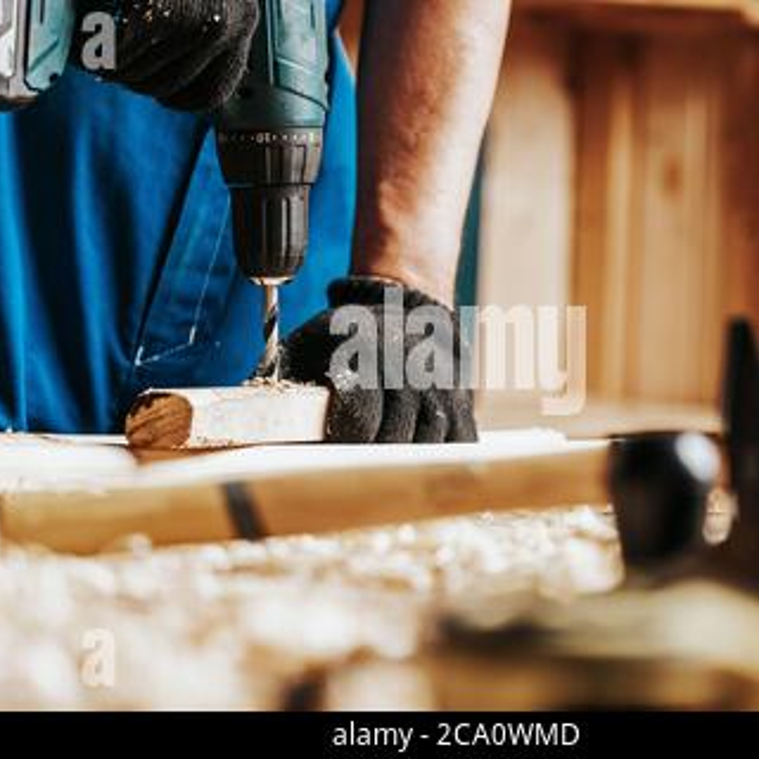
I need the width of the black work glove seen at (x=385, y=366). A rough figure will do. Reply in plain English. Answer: 0.1 m or so.
